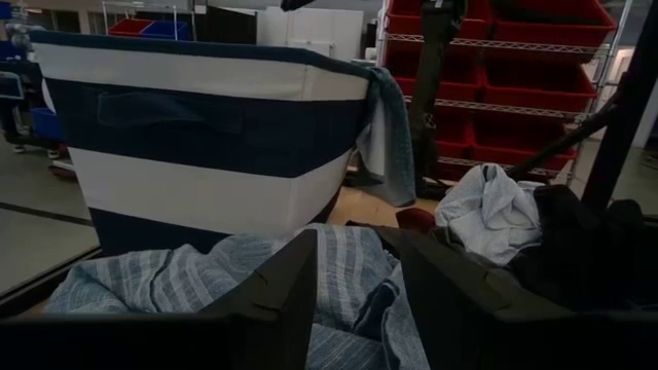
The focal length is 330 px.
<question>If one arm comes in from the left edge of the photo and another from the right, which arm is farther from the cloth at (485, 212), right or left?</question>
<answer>left</answer>
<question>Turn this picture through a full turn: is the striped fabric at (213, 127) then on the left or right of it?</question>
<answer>left</answer>
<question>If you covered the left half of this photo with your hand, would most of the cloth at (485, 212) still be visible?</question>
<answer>yes</answer>
